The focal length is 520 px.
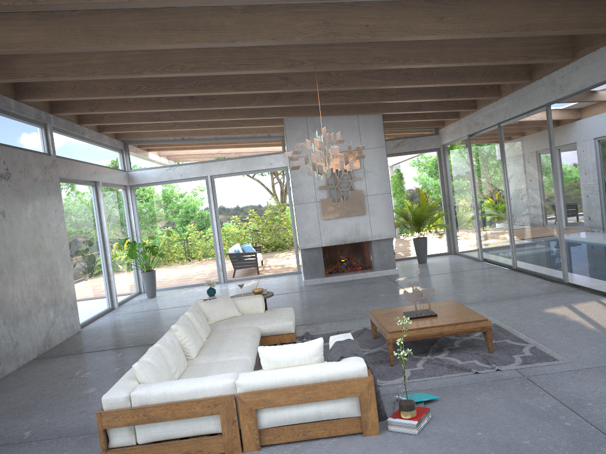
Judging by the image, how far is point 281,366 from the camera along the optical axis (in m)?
3.90

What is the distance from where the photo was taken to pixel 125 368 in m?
6.29

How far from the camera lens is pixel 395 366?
5.15 m

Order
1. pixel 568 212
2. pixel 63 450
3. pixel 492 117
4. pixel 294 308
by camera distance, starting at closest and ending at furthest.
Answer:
pixel 63 450, pixel 294 308, pixel 492 117, pixel 568 212

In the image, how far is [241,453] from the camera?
3701 millimetres

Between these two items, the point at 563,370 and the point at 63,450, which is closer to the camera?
the point at 63,450

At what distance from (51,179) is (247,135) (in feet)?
17.6

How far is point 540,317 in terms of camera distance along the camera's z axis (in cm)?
629

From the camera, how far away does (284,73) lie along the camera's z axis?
25.8 feet

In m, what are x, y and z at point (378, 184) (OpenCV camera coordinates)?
(1.57, -0.88, 10.95)

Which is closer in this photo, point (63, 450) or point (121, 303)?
point (63, 450)

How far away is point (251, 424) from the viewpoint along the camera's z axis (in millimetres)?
3704

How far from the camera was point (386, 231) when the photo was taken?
36.1 feet

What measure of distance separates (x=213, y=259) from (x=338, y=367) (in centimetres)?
964

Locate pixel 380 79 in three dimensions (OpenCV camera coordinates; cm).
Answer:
(117, -223, 792)

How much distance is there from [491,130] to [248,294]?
5761 millimetres

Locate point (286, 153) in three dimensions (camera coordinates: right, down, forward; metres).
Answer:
(-0.17, -0.76, 5.39)

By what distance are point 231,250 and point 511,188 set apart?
6.71 meters

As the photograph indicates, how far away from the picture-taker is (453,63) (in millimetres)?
6769

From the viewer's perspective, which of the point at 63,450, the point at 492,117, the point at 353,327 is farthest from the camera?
the point at 492,117

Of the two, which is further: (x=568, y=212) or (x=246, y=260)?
(x=568, y=212)

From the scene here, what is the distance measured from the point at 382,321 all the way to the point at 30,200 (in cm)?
560

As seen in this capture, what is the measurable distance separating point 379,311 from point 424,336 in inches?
39.3
